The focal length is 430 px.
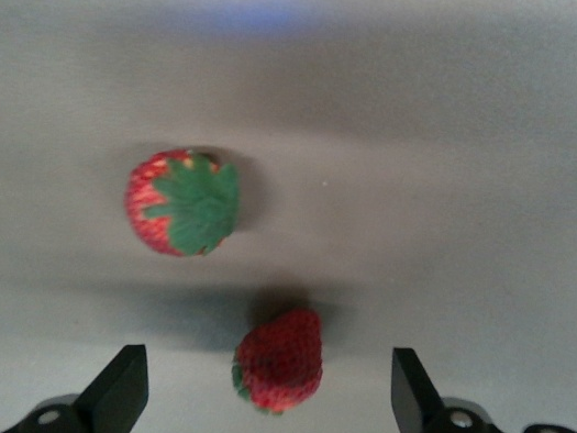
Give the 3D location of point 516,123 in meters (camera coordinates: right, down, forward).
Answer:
(0.071, -0.029, 0.128)

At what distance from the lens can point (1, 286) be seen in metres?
0.159

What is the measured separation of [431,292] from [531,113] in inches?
2.86

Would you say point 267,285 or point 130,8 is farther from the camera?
point 267,285

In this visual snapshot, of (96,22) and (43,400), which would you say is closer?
(96,22)

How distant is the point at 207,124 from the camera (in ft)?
0.424

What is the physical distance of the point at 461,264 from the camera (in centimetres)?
15.5

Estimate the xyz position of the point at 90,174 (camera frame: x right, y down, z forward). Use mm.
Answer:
(-63, -14, 137)

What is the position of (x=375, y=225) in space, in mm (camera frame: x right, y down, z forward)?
(30, 3, 146)

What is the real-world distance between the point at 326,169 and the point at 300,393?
0.078 m

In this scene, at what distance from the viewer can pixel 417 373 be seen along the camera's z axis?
0.423 feet

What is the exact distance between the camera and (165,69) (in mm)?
121

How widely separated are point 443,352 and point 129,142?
0.479 ft

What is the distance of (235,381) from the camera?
0.156 meters

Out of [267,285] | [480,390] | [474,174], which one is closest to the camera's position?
[474,174]

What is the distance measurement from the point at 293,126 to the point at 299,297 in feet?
0.219

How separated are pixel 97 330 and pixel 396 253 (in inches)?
4.71

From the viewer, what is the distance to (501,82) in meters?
0.122

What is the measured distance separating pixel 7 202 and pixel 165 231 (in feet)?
0.218

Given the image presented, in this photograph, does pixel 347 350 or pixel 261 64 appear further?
pixel 347 350

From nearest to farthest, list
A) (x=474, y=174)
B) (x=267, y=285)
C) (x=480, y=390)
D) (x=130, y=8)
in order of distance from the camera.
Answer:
(x=130, y=8) < (x=474, y=174) < (x=267, y=285) < (x=480, y=390)

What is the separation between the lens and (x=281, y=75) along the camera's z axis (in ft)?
0.399

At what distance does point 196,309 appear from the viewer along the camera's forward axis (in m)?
0.165
